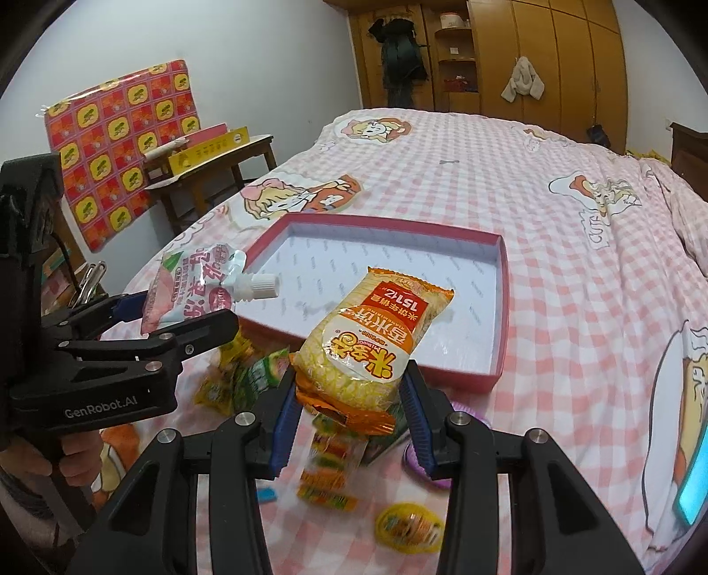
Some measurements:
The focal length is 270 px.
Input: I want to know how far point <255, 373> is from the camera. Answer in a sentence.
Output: The camera sees point <255, 373> at a depth of 0.198 meters.
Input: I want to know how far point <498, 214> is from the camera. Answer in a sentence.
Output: The camera sees point <498, 214> at a depth of 0.375 meters.
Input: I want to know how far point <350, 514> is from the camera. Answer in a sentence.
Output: The camera sees point <350, 514> at a depth of 0.139 meters.
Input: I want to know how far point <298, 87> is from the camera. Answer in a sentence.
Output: The camera sees point <298, 87> at a depth of 1.779 meters.
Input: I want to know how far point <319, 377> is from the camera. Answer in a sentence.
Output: The camera sees point <319, 377> at a depth of 0.095 meters.
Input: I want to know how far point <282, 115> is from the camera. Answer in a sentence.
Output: The camera sees point <282, 115> at a depth of 1.756 meters.
